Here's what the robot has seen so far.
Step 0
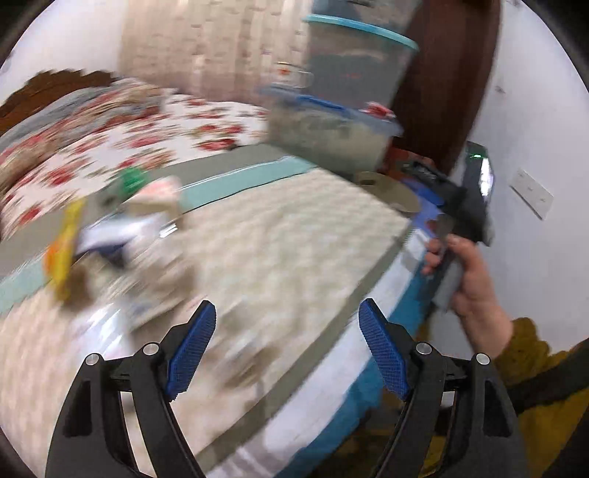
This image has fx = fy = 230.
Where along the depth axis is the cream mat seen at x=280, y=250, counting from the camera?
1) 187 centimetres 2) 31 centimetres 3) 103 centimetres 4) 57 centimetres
2)
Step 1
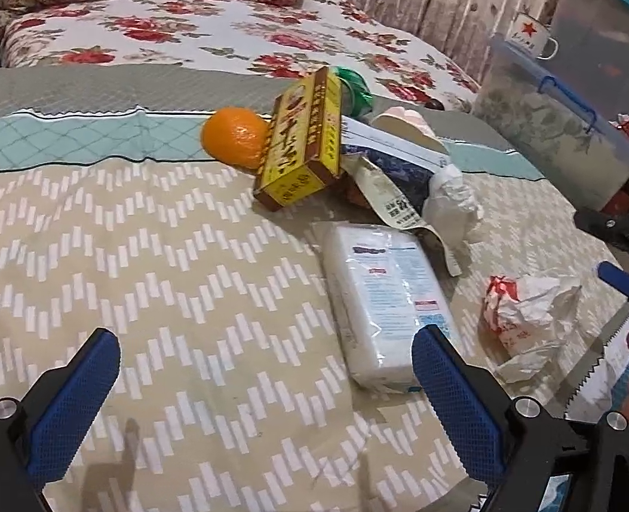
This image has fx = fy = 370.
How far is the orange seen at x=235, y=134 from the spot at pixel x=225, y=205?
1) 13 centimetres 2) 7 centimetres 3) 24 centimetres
2)
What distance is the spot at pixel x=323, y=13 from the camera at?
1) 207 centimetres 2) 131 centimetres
2)
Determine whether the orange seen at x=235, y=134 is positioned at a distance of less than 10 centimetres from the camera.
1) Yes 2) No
2)
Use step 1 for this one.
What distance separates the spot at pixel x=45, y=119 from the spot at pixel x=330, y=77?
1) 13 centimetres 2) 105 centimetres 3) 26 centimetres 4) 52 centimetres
3)
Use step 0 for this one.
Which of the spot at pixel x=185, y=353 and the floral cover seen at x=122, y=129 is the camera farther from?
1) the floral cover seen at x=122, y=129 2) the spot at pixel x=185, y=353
1)
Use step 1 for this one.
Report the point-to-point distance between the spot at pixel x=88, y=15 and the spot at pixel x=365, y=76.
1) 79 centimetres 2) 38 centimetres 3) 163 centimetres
1)
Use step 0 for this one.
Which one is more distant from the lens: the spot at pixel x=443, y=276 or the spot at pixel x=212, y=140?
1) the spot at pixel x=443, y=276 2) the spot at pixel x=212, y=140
2)
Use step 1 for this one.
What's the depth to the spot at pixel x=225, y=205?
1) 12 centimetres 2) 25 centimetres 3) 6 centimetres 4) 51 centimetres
2)
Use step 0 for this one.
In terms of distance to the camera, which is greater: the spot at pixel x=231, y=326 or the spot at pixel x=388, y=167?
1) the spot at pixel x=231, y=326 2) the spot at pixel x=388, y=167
2)
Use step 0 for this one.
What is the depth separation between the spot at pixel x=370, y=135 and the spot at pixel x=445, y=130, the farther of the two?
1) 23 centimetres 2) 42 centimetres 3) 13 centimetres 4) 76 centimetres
2)
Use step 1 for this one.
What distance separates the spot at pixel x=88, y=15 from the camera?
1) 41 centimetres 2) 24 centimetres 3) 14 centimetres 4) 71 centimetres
4)
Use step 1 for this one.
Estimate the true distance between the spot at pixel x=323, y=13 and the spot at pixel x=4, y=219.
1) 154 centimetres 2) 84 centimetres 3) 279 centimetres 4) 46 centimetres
1)
